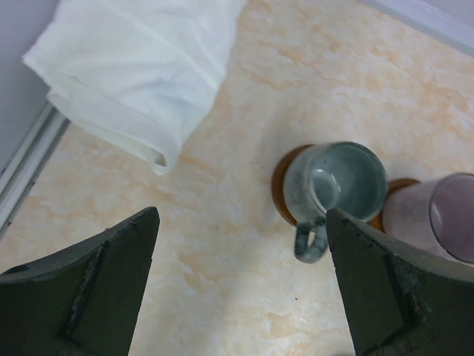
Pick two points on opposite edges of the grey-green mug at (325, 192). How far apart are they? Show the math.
Physical span ~ 10.1 cm
Edge pixels: (294, 217), (375, 155)
Span in pixels = sqrt((375 - 294)**2 + (217 - 155)**2) = 102 px
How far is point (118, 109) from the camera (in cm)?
32.3
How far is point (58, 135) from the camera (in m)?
0.349
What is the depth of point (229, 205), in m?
0.349
